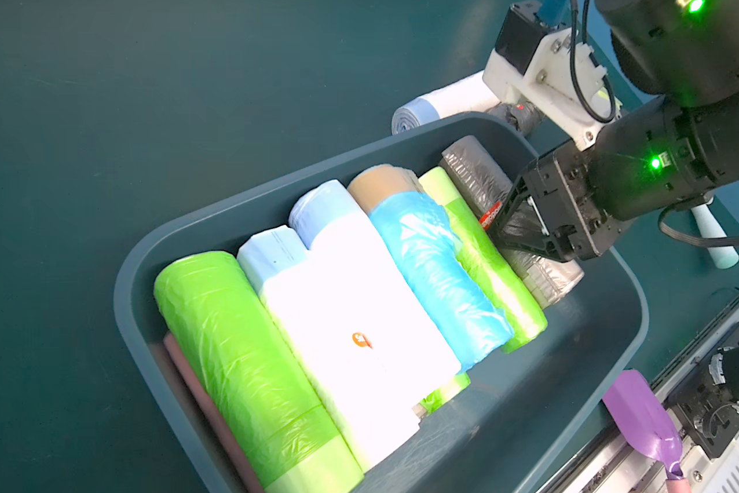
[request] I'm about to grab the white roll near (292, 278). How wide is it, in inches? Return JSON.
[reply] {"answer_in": 1.6}
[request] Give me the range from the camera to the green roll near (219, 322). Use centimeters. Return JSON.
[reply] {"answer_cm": 20.1}
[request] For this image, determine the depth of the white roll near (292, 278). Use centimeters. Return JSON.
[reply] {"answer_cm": 22.8}
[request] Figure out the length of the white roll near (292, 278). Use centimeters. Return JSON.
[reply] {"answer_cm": 14.1}
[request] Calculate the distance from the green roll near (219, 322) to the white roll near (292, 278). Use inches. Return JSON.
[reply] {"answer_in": 1.8}
